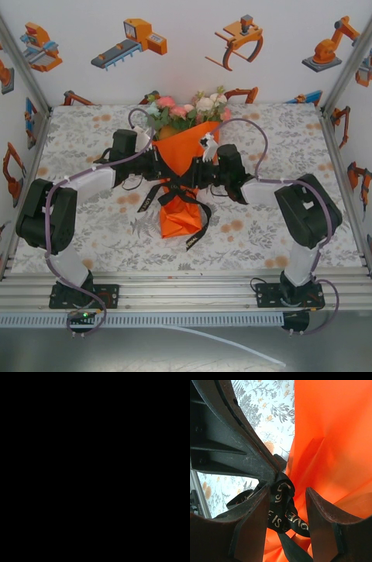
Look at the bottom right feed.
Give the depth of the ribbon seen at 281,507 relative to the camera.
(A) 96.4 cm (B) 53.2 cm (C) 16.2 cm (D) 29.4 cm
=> (C)
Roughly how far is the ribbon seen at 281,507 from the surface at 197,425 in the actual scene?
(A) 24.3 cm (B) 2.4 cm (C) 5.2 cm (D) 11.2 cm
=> (D)
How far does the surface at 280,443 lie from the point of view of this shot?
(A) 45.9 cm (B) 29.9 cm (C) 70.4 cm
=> (B)
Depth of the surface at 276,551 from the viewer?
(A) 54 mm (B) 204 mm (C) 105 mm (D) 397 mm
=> (B)
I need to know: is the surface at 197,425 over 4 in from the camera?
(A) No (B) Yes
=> (B)
